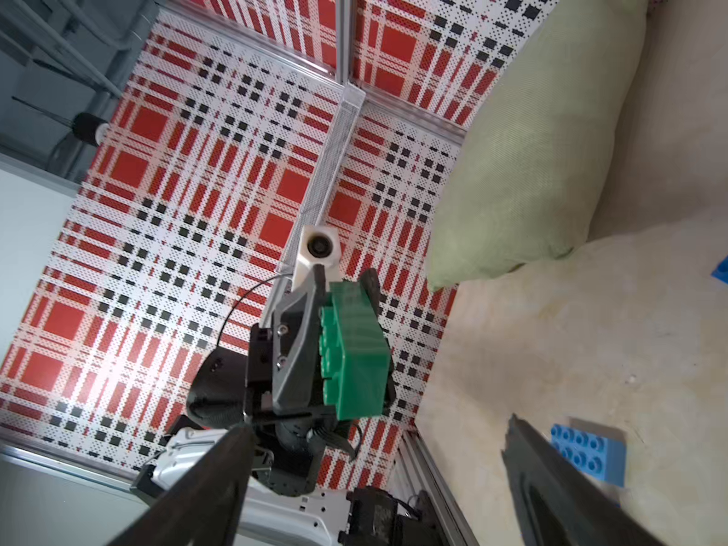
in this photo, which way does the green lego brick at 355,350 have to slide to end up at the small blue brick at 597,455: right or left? right
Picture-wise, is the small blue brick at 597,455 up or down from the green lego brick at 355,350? down
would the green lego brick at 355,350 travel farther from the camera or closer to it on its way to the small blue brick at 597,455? farther
